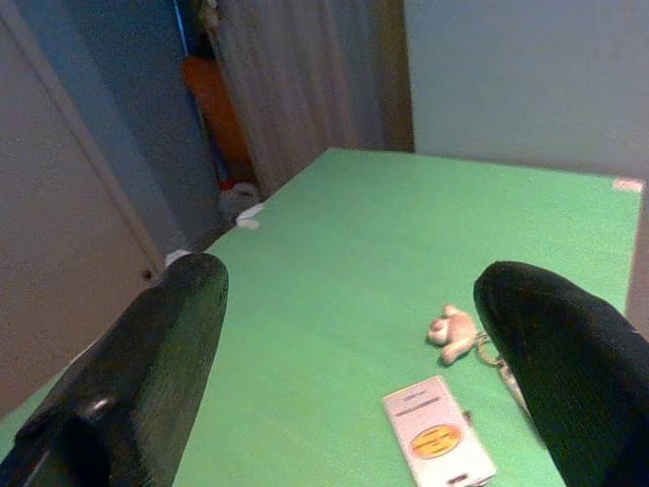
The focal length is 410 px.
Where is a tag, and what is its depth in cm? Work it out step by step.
Pixel: (444, 454)
Edge pixels: (404, 456), (467, 424)
Span in the image = √((467 - 404)² + (456 - 424)²) = 71 px
Actual span ≈ 5.4 cm
Distance = focal length × actual span / span in the image = 410 × 5.4 / 71 = 31.2 cm
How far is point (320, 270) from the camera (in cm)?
48.8
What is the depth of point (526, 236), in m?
0.461
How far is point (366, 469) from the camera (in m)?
0.308
